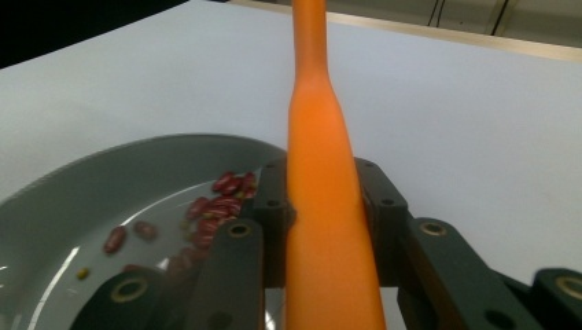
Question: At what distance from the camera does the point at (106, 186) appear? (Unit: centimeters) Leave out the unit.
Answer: 16.8

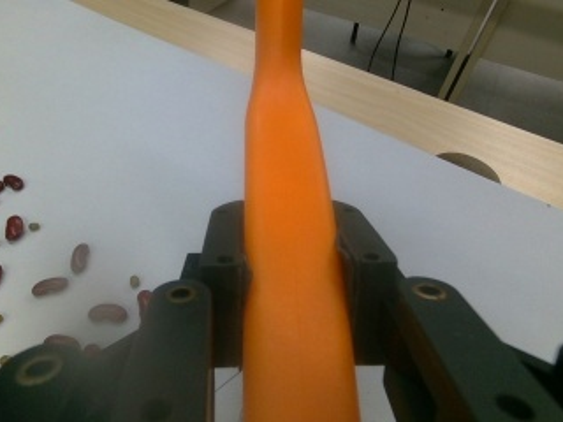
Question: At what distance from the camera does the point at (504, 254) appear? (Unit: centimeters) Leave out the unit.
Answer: 21.5

